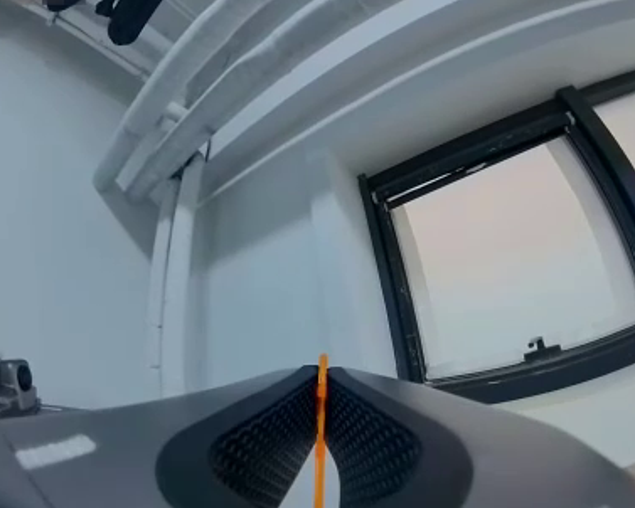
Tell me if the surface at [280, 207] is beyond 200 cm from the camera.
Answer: no
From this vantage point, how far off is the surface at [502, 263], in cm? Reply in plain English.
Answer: The range from the camera to the surface at [502, 263] is 71.4 cm.
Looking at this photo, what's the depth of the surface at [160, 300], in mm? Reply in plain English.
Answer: The z-distance from the camera to the surface at [160, 300] is 924 mm.
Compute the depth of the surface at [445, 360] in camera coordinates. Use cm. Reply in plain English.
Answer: The surface at [445, 360] has a depth from the camera of 75.3 cm.
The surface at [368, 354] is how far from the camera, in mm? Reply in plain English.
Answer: The depth of the surface at [368, 354] is 633 mm.
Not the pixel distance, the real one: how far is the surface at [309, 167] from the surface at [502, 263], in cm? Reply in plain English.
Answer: The surface at [309, 167] and the surface at [502, 263] are 74.3 cm apart.
